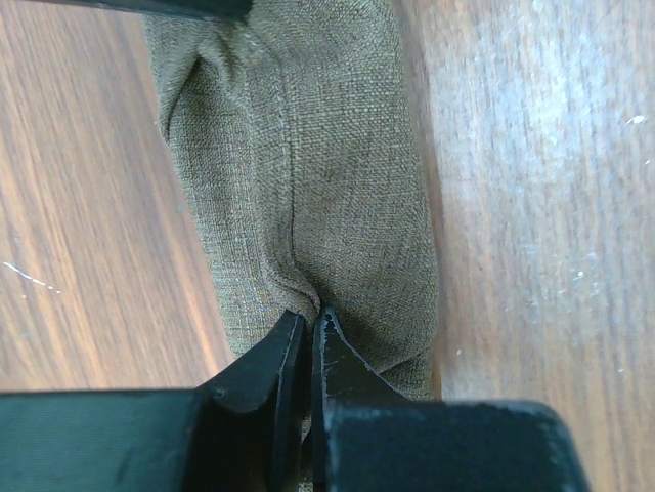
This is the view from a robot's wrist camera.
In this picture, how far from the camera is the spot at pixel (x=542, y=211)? 0.129 m from the camera.
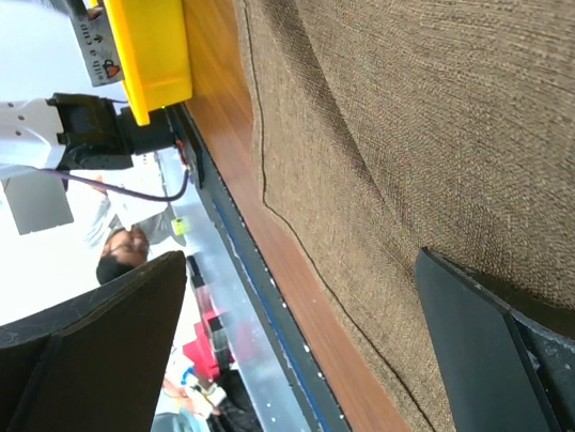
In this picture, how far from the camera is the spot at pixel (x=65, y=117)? 0.468 m from the camera.
